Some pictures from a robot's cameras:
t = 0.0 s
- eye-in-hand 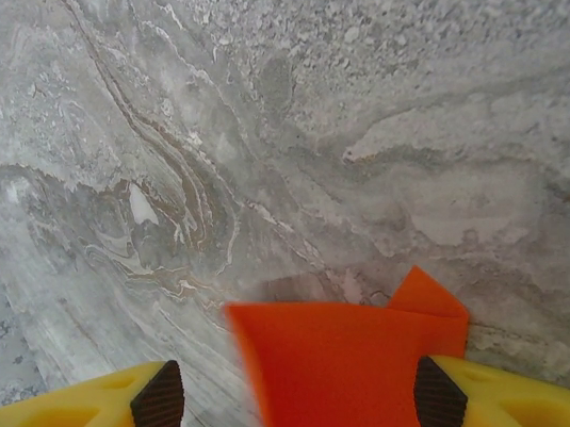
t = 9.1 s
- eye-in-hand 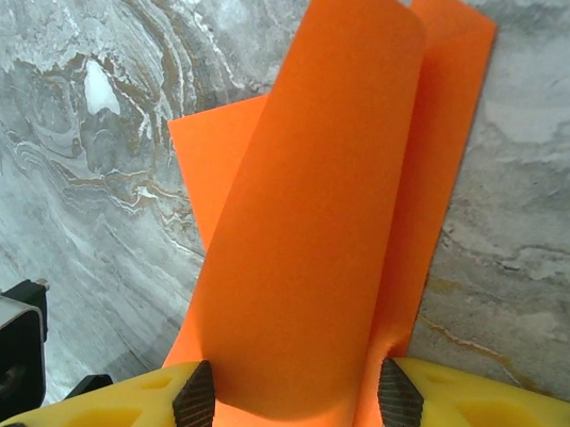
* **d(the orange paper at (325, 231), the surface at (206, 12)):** 62 mm
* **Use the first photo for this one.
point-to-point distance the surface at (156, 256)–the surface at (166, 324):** 38 mm
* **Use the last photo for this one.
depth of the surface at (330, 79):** 64 mm
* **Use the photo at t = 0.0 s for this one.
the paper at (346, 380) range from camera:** 107 mm
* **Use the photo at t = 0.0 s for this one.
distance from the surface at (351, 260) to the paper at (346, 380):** 34 mm
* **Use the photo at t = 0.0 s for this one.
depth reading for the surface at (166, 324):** 194 mm
